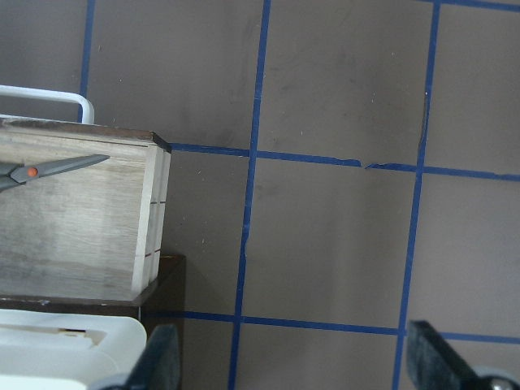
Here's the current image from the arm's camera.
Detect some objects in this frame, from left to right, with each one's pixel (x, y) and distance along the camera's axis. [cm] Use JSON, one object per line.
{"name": "scissors", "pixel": [11, 175], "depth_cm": 40.4}
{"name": "white plastic object", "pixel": [39, 351], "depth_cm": 26.6}
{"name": "white plastic object", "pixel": [88, 116], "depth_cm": 38.1}
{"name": "wooden drawer cabinet", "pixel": [94, 231], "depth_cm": 41.1}

